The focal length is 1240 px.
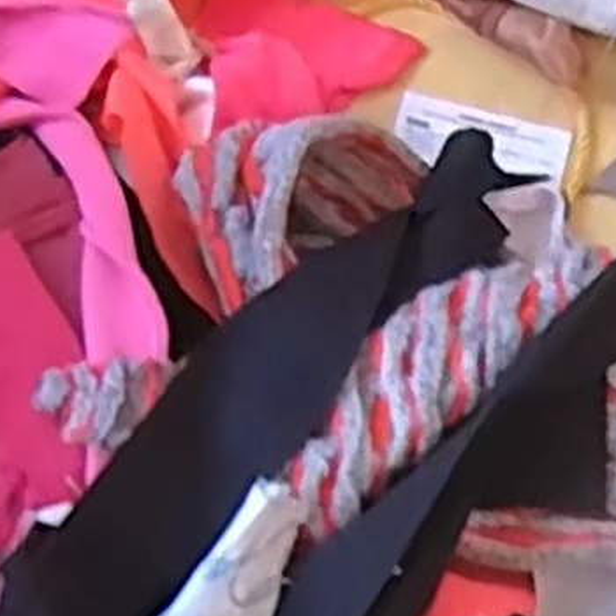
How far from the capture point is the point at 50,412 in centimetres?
53.0

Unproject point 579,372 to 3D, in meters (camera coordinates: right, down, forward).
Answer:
(0.110, 0.025, 0.512)

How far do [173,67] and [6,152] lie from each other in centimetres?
9.5

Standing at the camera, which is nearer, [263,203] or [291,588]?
[291,588]

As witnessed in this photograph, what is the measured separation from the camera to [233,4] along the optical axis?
0.682 m

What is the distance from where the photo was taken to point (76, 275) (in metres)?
0.562

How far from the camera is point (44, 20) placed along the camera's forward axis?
62.7 cm

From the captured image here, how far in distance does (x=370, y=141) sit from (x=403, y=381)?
5.40 inches

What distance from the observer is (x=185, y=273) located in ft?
1.878

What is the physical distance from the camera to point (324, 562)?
0.495 meters

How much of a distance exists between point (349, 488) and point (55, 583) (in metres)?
0.118

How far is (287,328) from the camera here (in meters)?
0.519

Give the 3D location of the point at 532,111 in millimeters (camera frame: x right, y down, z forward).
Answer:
(125, -109, 686)

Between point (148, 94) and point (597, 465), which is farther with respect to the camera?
point (148, 94)

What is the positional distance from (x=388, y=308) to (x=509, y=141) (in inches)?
6.74

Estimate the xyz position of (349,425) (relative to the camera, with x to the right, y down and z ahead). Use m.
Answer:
(0.016, 0.046, 0.503)

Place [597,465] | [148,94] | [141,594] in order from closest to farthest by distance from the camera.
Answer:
[141,594] < [597,465] < [148,94]

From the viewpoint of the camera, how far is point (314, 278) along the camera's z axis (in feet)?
1.756

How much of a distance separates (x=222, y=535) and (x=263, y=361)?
74 mm

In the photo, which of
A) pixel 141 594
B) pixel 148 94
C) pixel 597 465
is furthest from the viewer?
pixel 148 94

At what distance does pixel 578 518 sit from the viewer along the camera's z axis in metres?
0.527

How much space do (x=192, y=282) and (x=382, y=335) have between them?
0.337 ft

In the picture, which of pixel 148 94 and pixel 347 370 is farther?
pixel 148 94
